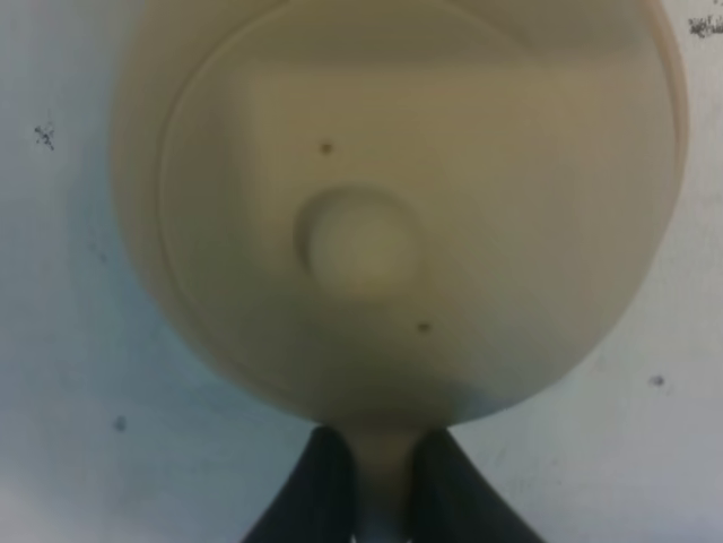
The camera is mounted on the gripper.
(1) Guess how far the surface at column 712, row 37 is from the lens. Answer in mm.
Solution: 135
(2) What's the depth of the surface at column 708, row 37 in this frame, in mm?
Solution: 135
